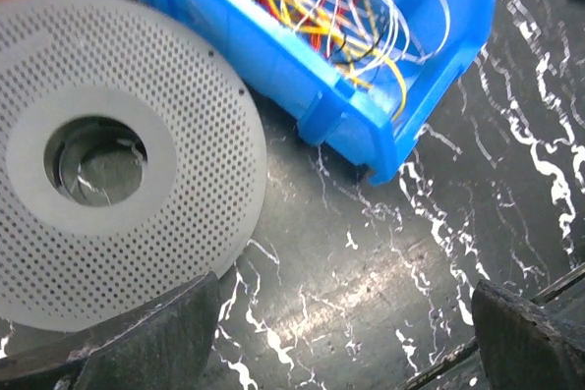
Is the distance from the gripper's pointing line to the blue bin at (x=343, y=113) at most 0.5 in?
no
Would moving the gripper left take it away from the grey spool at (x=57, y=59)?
no
